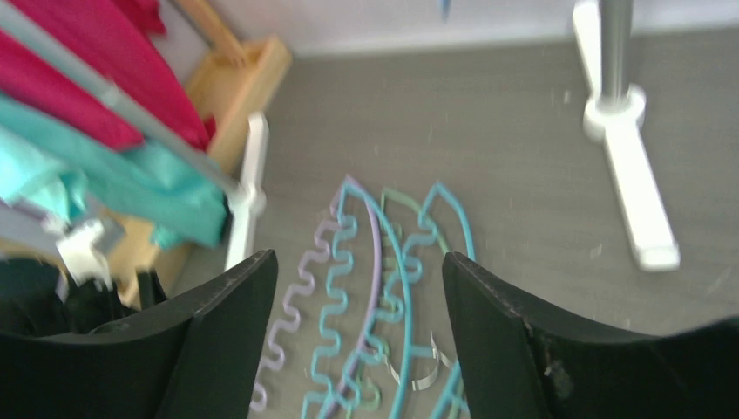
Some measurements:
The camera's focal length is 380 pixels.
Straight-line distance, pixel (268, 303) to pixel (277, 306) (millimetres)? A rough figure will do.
roughly 393 mm
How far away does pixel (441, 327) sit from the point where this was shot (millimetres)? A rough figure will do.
roughly 402 mm
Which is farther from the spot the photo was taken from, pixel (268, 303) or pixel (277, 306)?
pixel (277, 306)
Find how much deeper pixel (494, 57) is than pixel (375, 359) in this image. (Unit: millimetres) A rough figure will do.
roughly 138 mm
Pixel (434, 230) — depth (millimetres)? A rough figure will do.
roughly 456 mm
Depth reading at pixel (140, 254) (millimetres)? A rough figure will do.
roughly 683 mm
